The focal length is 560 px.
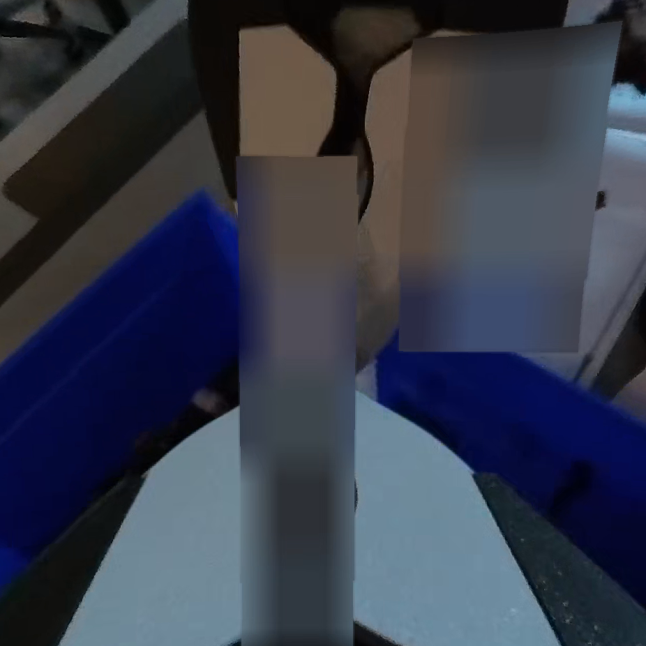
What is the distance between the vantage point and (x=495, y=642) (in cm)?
6.3

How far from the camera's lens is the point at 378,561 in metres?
0.075

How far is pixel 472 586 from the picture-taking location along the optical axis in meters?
0.071

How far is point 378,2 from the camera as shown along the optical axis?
0.157 m

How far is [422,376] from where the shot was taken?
24.0 cm

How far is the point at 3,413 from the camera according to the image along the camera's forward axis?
25.6 cm

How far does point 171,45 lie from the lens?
60.5cm
